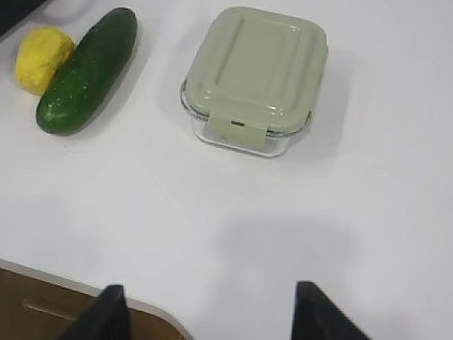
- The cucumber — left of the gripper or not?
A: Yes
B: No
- A
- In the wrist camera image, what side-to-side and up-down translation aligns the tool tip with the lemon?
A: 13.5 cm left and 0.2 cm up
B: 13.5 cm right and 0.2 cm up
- A
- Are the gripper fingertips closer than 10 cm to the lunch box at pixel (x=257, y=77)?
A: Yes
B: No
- B
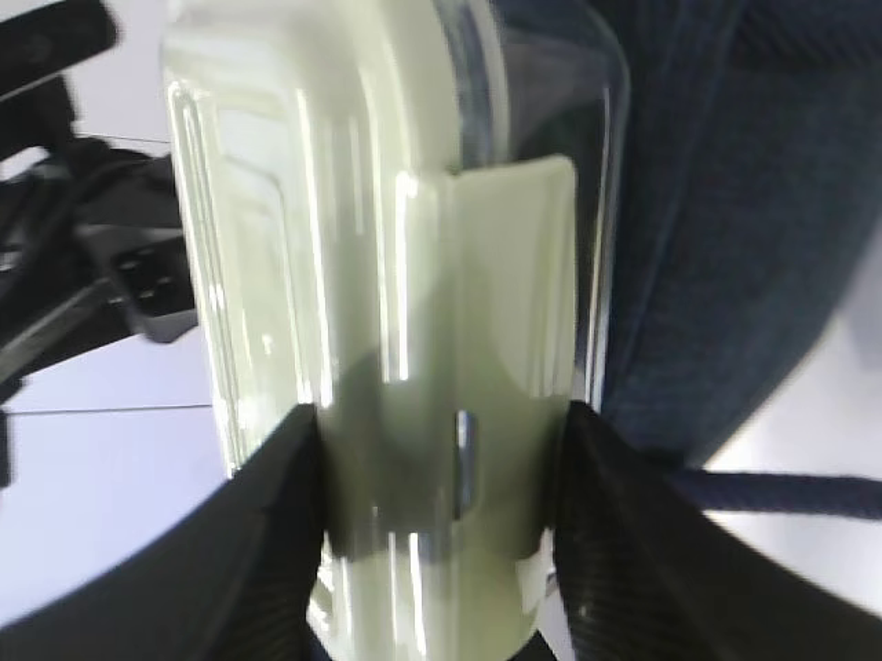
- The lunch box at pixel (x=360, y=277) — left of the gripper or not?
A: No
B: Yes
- B
